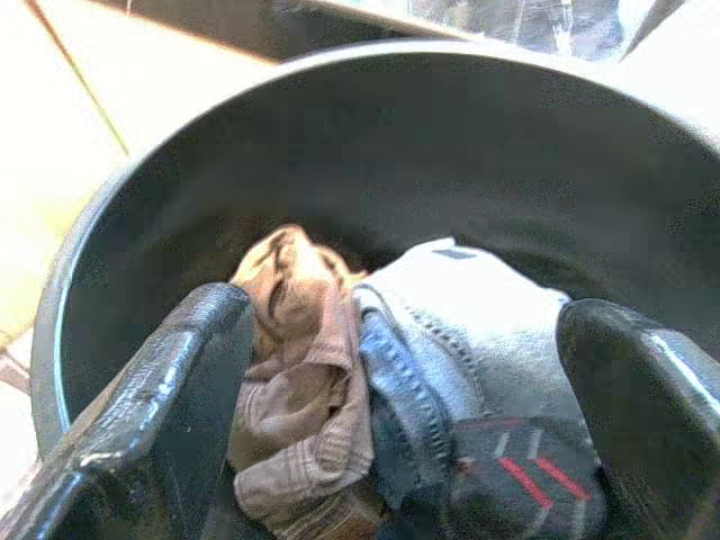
Distance of the surface at (370, 389) from the lens?
[a] 512 mm
[b] 254 mm
Answer: [b] 254 mm
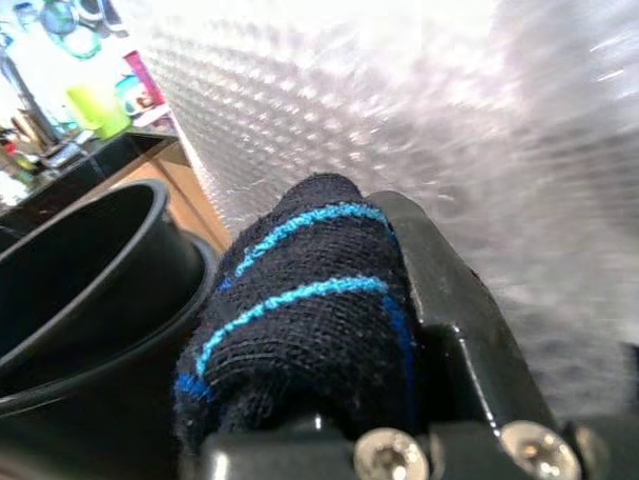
Distance of the surface at (594, 34) from the lens?
[a] 78 mm
[b] 154 mm
Answer: [a] 78 mm
